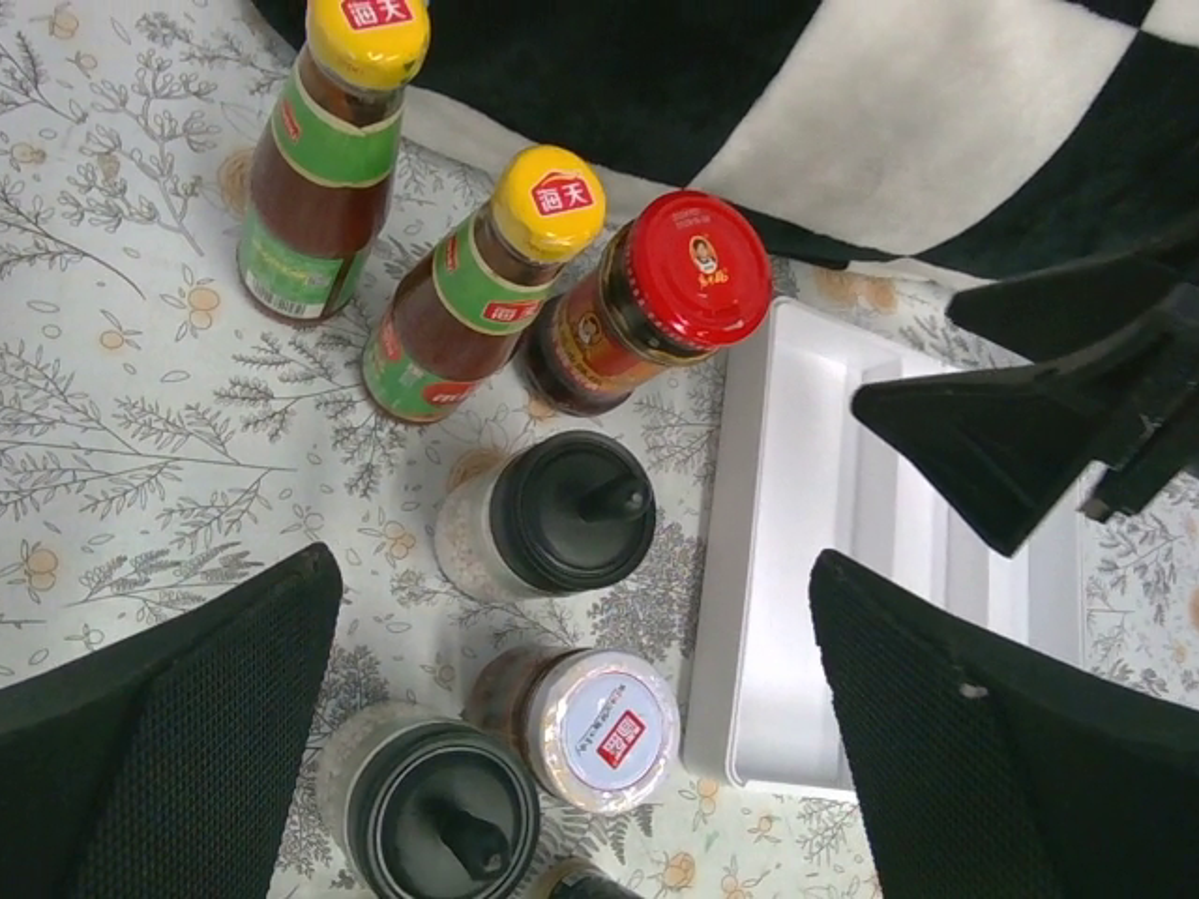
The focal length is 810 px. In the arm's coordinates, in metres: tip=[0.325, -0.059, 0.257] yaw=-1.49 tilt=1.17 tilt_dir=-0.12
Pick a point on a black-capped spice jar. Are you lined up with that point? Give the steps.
Black-capped spice jar: at (559, 515)
Going straight down, the gripper lands at: (347, 618)
Error right in the image ≈ 0.056 m
Error up in the image ≈ 0.035 m
Image right, in the arm's axes = (cos(yaw), sin(yaw)) = (cos(-1.49), sin(-1.49)) = (0.081, -0.997)
Image up, in the arm's axes = (-sin(yaw), cos(yaw)) = (0.997, 0.081)
Move = error right × image right + error up × image up = 0.056 × (0.081, -0.997) + 0.035 × (0.997, 0.081) = (0.039, -0.053) m
New position = tip + move = (0.325, -0.059) + (0.039, -0.053) = (0.364, -0.112) m
Distance to move = √(0.039² + (-0.053)²) = 0.066 m
Lined up (within 0.02 m)? 0.066 ≥ 0.02, so no
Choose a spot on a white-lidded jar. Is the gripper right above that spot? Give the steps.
White-lidded jar: at (596, 720)
Going straight down, the gripper lands at: (347, 618)
Error right in the image ≈ 0.080 m
Error up in the image ≈ -0.040 m
Image right, in the arm's axes = (cos(yaw), sin(yaw)) = (cos(-1.49), sin(-1.49)) = (0.081, -0.997)
Image up, in the arm's axes = (-sin(yaw), cos(yaw)) = (0.997, 0.081)
Move = error right × image right + error up × image up = 0.080 × (0.081, -0.997) + (-0.040) × (0.997, 0.081) = (-0.033, -0.083) m
New position = tip + move = (0.325, -0.059) + (-0.033, -0.083) = (0.292, -0.142) m
Distance to move = √((-0.033)² + (-0.083)²) = 0.089 m
Lined up (within 0.02 m)? 0.089 ≥ 0.02, so no
